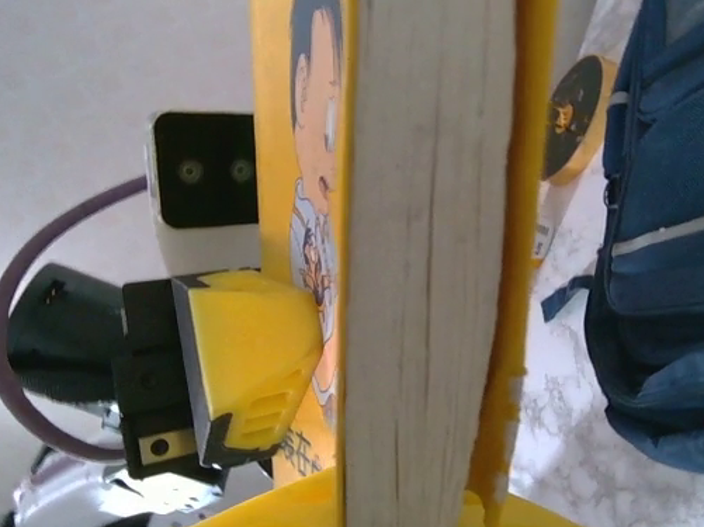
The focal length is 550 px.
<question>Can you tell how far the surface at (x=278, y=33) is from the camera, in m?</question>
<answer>0.141 m</answer>
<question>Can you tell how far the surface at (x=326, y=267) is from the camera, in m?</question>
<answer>0.128 m</answer>
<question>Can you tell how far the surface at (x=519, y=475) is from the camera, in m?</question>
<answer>0.558 m</answer>
